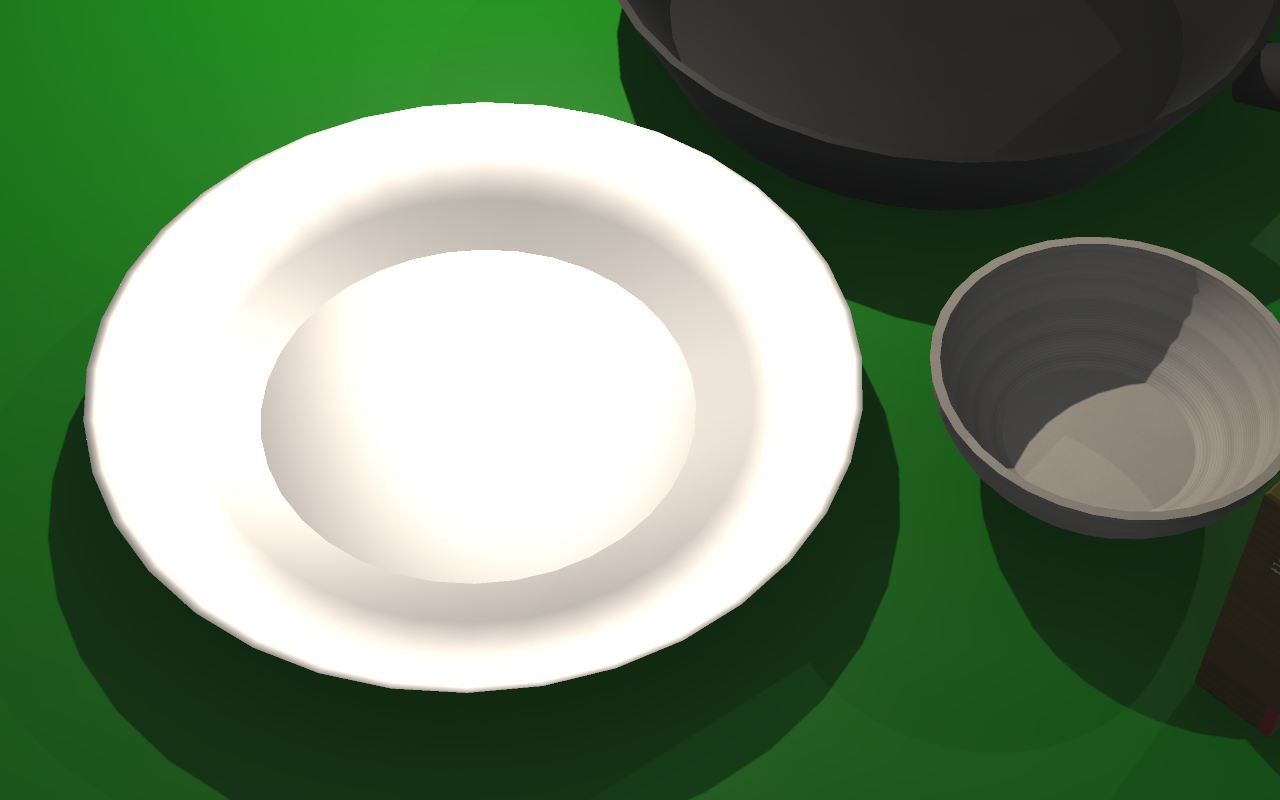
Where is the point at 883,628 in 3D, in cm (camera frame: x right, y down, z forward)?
(7.0, 6.5, 62.6)

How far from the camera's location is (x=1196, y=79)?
2.474 ft

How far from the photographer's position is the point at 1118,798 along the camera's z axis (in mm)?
591

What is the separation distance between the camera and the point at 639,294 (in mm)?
703

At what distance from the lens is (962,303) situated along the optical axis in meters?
0.662

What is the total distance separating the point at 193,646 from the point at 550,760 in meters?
0.108

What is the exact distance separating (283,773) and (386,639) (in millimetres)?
45

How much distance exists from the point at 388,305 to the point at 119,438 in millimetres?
102

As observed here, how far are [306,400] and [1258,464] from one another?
0.939ft

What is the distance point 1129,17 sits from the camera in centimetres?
79.5

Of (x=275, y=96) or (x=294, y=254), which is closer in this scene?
(x=294, y=254)

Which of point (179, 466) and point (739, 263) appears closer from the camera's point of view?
point (179, 466)

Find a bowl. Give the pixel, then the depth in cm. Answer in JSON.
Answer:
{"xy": [1111, 386], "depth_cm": 68.0}

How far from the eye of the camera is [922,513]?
65.3 centimetres

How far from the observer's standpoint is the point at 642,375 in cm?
68.1

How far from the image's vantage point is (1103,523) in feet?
2.003

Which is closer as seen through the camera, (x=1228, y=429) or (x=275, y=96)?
(x=1228, y=429)

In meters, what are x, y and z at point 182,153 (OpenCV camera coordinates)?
(-0.157, -0.084, 0.749)
